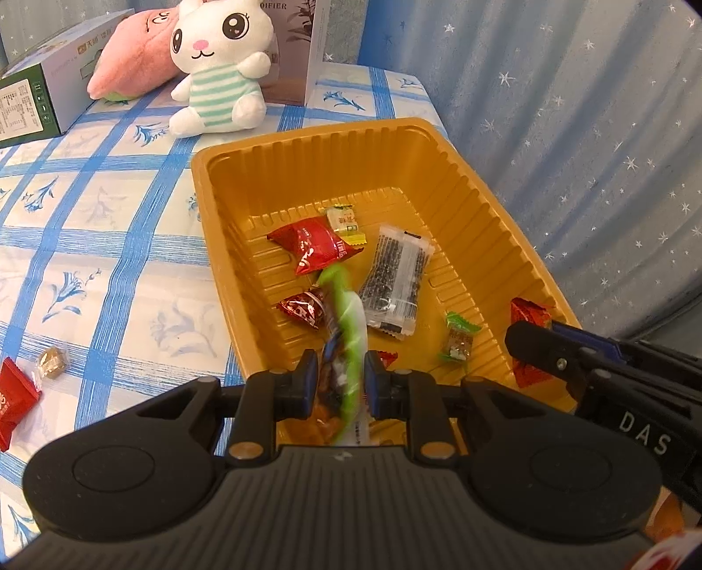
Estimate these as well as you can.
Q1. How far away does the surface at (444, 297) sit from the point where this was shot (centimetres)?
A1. Looks like 26.0 cm.

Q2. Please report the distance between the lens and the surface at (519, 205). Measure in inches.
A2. About 26.0 in from the camera.

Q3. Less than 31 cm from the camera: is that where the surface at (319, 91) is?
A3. No.

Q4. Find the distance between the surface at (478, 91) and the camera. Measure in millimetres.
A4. Depth: 490 mm.

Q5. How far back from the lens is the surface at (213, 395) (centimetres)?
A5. Its depth is about 8.4 cm.

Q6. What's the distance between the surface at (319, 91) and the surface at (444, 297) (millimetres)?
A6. approx 346 mm

